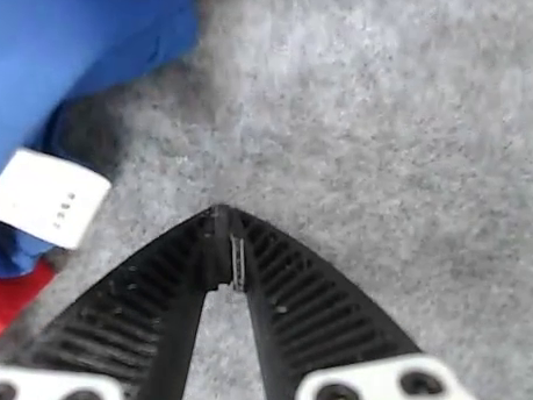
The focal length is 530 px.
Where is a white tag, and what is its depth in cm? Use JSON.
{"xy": [45, 195], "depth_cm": 8.0}
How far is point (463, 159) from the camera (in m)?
0.114
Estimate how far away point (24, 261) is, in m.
0.110
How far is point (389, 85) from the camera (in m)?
0.111
